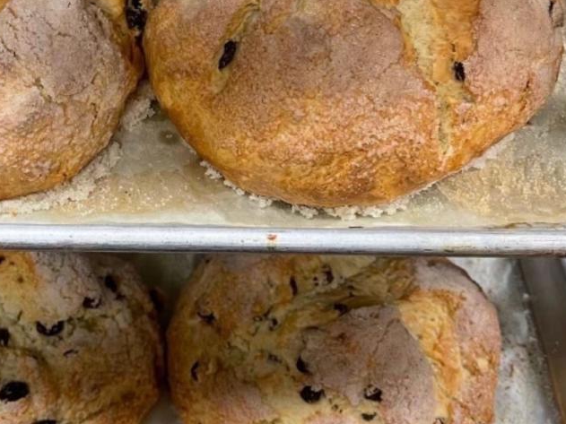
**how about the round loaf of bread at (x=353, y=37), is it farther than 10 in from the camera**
yes

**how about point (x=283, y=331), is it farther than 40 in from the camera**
no

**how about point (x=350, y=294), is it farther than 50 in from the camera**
no

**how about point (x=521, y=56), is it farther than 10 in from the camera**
yes

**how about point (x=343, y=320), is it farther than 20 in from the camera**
yes

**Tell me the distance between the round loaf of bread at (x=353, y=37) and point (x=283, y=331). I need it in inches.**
About 9.0 in, straight-line.

